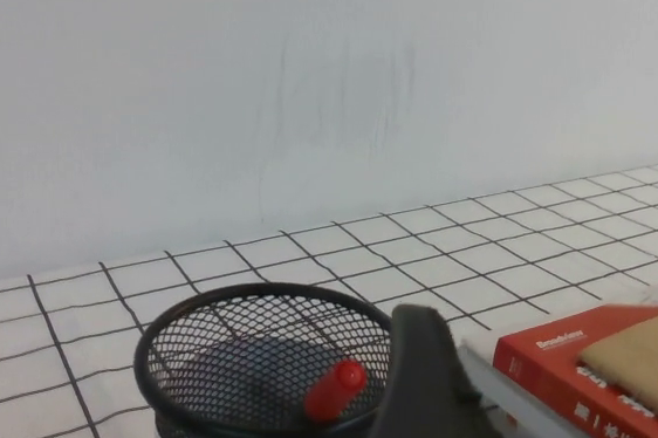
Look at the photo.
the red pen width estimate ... 1 centimeter
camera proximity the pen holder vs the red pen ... the red pen
